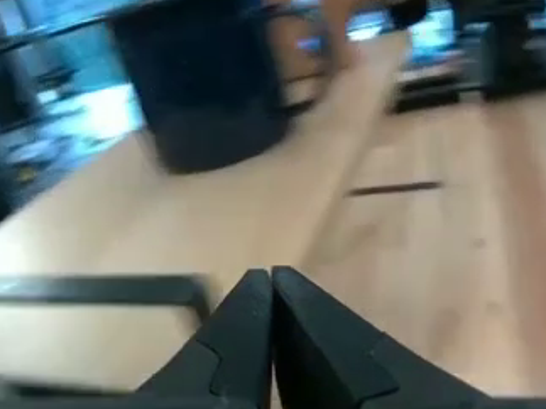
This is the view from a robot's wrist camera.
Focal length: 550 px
Q: In terms of distance to the camera, which is greater: point (36, 323) or point (398, 186)?
A. point (398, 186) B. point (36, 323)
A: A
Q: In terms of distance to the camera, which is greater: point (93, 132) or point (61, 90)?
A. point (61, 90) B. point (93, 132)
A: A
Q: In terms of distance to the camera, which is greater: point (453, 349) or point (4, 354)?
A. point (4, 354) B. point (453, 349)
A: B
Q: What's the depth of point (183, 171) in this frame?
A. 161 mm B. 286 mm C. 91 mm
A: B
